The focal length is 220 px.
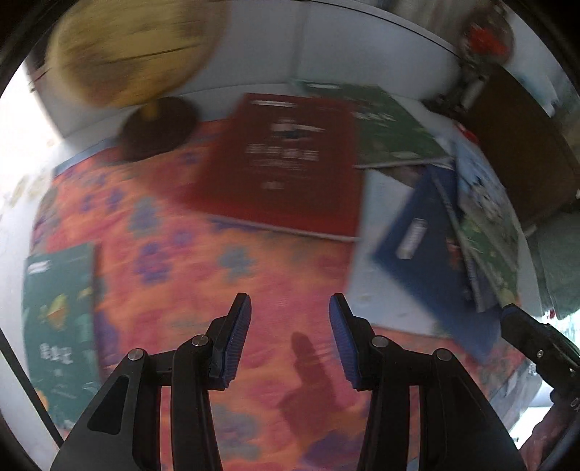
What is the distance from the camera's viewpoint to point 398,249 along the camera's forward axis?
0.201 m

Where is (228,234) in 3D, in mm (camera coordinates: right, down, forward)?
(-53, -5, 196)

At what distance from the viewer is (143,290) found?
6.54 inches

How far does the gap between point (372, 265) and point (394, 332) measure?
0.225 feet

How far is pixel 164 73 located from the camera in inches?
5.60

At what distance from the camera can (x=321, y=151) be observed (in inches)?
9.18

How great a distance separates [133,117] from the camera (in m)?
0.239

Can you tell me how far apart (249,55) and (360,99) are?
0.665 feet

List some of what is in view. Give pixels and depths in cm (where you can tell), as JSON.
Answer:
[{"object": "red book", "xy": [290, 163], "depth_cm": 22.4}, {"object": "teal book", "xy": [59, 311]}, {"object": "floral orange cloth", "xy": [225, 274], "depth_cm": 18.3}, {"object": "dark green book", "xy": [391, 133], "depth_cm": 26.5}, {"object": "yellow globe", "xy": [134, 47]}, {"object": "blue book", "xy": [423, 261], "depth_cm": 19.5}]

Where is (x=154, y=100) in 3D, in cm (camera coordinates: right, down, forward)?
(-17.7, -18.5, 21.3)

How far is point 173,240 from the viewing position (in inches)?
7.38

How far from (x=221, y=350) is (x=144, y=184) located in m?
0.209

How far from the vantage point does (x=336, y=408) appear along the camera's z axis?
146mm

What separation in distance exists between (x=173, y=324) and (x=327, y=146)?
0.789 ft

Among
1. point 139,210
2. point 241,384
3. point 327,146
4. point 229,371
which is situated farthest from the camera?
point 327,146

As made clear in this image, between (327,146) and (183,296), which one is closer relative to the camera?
(183,296)

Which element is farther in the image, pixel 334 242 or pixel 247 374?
pixel 334 242

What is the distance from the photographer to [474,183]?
0.730 feet
